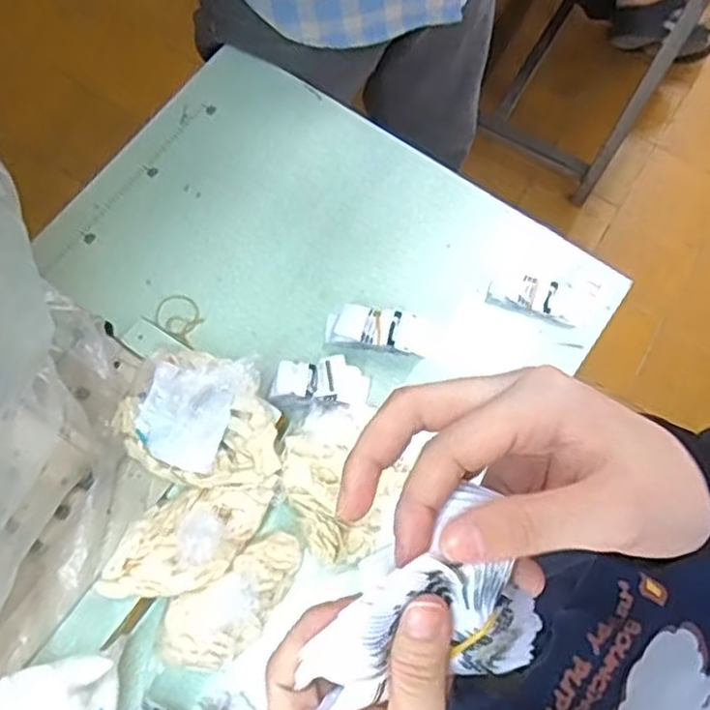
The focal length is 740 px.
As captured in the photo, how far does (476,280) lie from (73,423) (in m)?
0.406

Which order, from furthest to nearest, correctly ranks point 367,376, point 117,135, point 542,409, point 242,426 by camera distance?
point 117,135
point 367,376
point 242,426
point 542,409

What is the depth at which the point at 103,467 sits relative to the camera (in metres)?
0.653

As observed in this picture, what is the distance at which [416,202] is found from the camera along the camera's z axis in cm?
78.6

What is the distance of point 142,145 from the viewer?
80.4cm

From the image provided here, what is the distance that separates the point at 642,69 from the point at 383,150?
1.097 m

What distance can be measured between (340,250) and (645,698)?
21.48 inches

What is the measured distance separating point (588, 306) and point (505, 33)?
4.443ft

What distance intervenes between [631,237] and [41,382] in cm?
134.7

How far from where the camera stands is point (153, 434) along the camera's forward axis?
2.019 feet

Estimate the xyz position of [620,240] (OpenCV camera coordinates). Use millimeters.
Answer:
(572, -247, 1598)

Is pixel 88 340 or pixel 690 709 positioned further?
pixel 88 340

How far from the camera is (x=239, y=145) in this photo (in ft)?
2.664

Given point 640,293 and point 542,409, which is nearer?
point 542,409

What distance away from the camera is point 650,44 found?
1.590 m

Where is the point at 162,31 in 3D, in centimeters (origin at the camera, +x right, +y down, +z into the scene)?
(-46.6, -78.6, 180.0)

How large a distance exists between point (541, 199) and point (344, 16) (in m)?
0.994

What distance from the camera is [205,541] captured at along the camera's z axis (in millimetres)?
559

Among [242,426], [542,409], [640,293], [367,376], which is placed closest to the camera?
[542,409]

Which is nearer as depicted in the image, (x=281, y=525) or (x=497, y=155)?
(x=281, y=525)

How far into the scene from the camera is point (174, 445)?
0.616 m

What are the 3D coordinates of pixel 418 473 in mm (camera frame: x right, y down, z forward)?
(22, 40, 252)

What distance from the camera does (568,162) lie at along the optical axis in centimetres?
154.7
